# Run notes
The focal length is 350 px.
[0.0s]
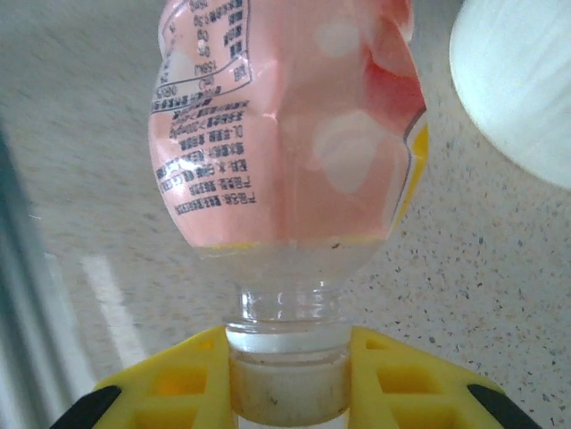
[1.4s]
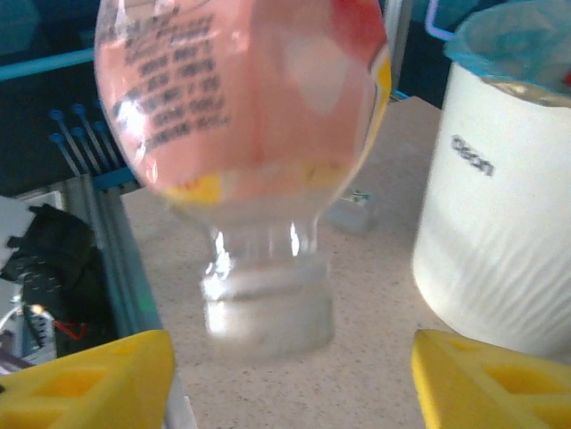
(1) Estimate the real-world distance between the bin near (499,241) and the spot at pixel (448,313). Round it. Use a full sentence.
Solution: The real-world distance between the bin near (499,241) and the spot at pixel (448,313) is approximately 15 cm.
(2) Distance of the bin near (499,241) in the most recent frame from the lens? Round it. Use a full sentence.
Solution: The z-distance from the camera to the bin near (499,241) in the most recent frame is 30 cm.
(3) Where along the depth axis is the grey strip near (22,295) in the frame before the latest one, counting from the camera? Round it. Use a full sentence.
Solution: The estimated depth of the grey strip near (22,295) in the frame before the latest one from the camera is 22 cm.
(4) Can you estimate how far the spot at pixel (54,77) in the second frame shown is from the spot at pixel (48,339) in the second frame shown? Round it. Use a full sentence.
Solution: The direct distance between the spot at pixel (48,339) in the second frame shown and the spot at pixel (54,77) in the second frame shown works out to 40 cm.
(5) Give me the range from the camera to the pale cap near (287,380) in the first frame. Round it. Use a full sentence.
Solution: The camera is separated from the pale cap near (287,380) in the first frame by 7 cm.
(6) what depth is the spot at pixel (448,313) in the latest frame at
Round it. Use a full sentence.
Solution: Looking through the camera, the spot at pixel (448,313) in the latest frame is about 41 cm away.
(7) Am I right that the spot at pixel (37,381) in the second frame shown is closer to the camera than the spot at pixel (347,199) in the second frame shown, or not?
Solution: Yep
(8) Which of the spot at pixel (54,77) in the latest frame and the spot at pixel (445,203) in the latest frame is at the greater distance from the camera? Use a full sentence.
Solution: Of the pair the spot at pixel (54,77) in the latest frame and the spot at pixel (445,203) in the latest frame, the one farther out is the spot at pixel (54,77) in the latest frame.
